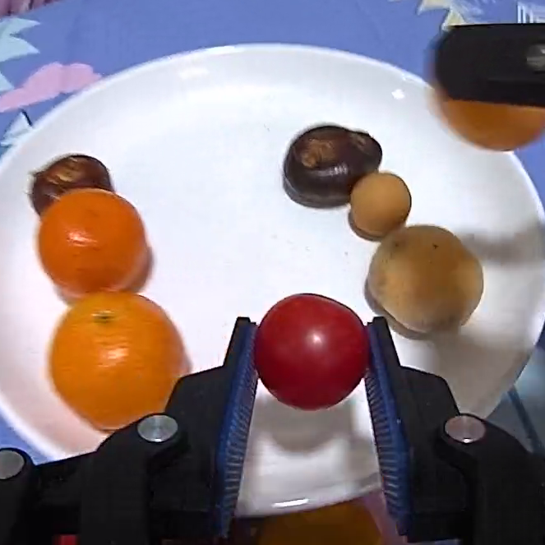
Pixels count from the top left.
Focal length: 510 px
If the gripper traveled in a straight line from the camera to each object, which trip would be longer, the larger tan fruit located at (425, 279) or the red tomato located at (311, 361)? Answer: the larger tan fruit
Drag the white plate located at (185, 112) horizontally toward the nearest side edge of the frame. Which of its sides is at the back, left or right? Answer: right
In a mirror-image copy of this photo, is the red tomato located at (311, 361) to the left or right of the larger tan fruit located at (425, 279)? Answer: right
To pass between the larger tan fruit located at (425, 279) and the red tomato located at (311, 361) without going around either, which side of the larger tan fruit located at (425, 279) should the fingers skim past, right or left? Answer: left
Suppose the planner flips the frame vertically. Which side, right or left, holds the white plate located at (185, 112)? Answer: left
